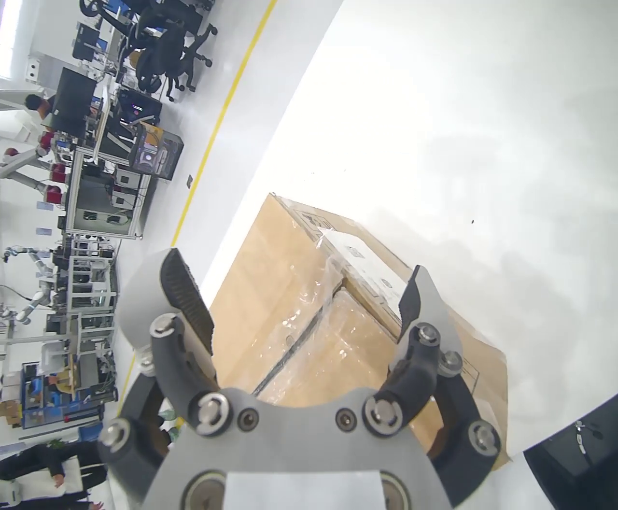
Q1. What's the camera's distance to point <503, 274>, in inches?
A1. 9.1 inches

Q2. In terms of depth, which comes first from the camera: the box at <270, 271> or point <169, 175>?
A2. the box at <270, 271>

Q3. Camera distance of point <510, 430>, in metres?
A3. 0.211 metres

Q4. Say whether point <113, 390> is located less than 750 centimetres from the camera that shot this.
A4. yep

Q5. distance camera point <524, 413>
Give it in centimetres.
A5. 20.6 centimetres

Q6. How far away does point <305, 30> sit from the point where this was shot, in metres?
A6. 1.337 metres

